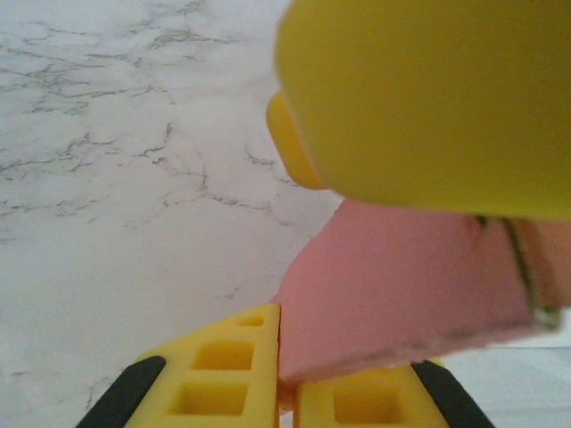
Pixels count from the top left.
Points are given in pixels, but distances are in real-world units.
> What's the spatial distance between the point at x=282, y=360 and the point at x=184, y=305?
8.2 cm
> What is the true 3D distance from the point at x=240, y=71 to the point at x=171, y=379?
21.0 cm
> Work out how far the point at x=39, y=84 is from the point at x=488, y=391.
26.5 cm
